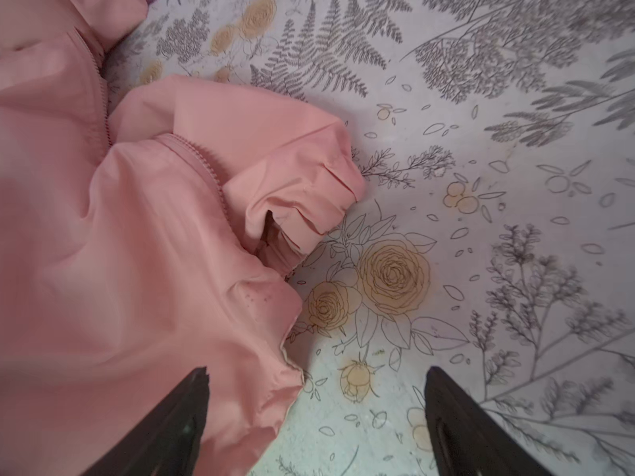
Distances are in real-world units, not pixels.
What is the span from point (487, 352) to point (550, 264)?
0.04 metres

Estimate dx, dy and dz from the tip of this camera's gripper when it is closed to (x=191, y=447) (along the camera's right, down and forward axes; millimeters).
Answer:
(-38, 12, -11)

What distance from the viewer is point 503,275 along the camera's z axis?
0.12 metres

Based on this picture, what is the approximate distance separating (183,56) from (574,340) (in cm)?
36.1

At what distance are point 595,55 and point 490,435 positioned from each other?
16.3cm

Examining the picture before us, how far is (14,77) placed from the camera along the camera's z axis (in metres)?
0.22

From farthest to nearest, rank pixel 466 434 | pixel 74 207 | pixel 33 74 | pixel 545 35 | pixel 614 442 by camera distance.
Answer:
pixel 33 74, pixel 74 207, pixel 545 35, pixel 614 442, pixel 466 434

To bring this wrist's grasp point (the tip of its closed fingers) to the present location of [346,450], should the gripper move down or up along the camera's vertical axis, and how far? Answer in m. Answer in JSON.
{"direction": "down", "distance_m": 0.056}

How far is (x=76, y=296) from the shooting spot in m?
0.16

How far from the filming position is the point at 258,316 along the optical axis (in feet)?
0.44

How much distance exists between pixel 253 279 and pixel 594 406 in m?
0.15

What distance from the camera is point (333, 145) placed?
13.8 centimetres

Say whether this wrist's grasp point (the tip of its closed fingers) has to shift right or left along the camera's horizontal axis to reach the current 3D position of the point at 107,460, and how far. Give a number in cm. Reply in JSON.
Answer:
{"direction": "left", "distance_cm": 4.5}

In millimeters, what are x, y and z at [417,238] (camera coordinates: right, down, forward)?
(54, 0, 144)

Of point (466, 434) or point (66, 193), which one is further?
point (66, 193)

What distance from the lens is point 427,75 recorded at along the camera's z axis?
0.16 meters

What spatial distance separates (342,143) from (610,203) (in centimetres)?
12.0

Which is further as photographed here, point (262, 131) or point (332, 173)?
point (262, 131)

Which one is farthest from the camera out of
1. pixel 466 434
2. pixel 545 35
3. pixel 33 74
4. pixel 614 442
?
pixel 33 74

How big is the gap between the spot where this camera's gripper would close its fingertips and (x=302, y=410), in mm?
76

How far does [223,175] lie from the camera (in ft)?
0.54

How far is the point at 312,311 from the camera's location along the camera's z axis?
16.3 cm

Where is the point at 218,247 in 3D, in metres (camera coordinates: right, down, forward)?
(-0.052, 0.004, 0.139)

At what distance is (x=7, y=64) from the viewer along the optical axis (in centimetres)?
22.6

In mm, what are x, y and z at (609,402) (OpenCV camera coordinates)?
(112, 59, 105)

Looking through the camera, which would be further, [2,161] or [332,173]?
[2,161]

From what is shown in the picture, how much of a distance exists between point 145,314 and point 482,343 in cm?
18.5
